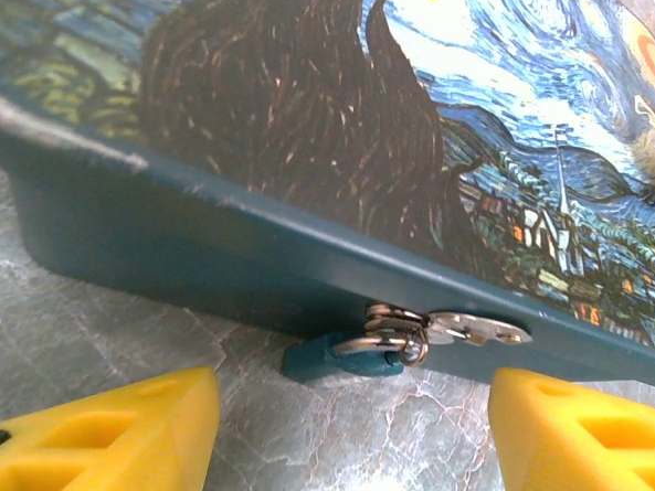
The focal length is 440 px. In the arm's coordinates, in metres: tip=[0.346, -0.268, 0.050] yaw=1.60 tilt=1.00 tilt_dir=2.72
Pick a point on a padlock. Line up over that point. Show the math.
Padlock: at (331, 355)
Spot straight below the gripper: (282, 394)
Offset right in the image ≈ 0.000 m
Offset up in the image ≈ 0.008 m
Image right, in the arm's axes = (cos(yaw), sin(yaw)) = (cos(1.60), sin(1.60)) = (-0.029, 1.000)
Image up, in the arm's axes = (-sin(yaw), cos(yaw)) = (-1.000, -0.029)
Move = offset right × image right + offset up × image up = 0.000 × (-0.029, 1.000) + 0.008 × (-1.000, -0.029) = (-0.008, 0.000) m
New position = tip + move = (0.346, -0.268) + (-0.008, 0.000) = (0.338, -0.268) m
Length of the move = √((-0.008)² + 0.000²) = 0.008 m
Lined up to begin with (within 0.02 m)? 0.008 < 0.02, so yes
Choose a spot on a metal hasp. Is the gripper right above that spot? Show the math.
Metal hasp: at (476, 329)
Spot straight below the gripper: (282, 394)
Offset right in the image ≈ 0.009 m
Offset up in the image ≈ 0.010 m
Image right, in the arm's axes = (cos(yaw), sin(yaw)) = (cos(1.60), sin(1.60)) = (-0.029, 1.000)
Image up, in the arm's axes = (-sin(yaw), cos(yaw)) = (-1.000, -0.029)
Move = offset right × image right + offset up × image up = 0.009 × (-0.029, 1.000) + 0.010 × (-1.000, -0.029) = (-0.010, 0.009) m
New position = tip + move = (0.346, -0.268) + (-0.010, 0.009) = (0.336, -0.259) m
Length of the move = √((-0.010)² + 0.009²) = 0.013 m
Lined up (within 0.02 m)? 0.013 < 0.02, so yes
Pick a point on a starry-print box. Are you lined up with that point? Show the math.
Starry-print box: at (331, 105)
Spot straight below the gripper: (282, 394)
Offset right in the image ≈ -0.028 m (as if seen from straight overhead; perspective puts the point's pixel right of the landing spot)
Offset up in the image ≈ 0.038 m
Image right, in the arm's axes = (cos(yaw), sin(yaw)) = (cos(1.60), sin(1.60)) = (-0.029, 1.000)
Image up, in the arm's axes = (-sin(yaw), cos(yaw)) = (-1.000, -0.029)
Move = offset right × image right + offset up × image up = -0.028 × (-0.029, 1.000) + 0.038 × (-1.000, -0.029) = (-0.037, -0.029) m
New position = tip + move = (0.346, -0.268) + (-0.037, -0.029) = (0.309, -0.297) m
Length of the move = √((-0.037)² + (-0.029)²) = 0.047 m
Lined up (within 0.02 m)? 0.047 ≥ 0.02, so no
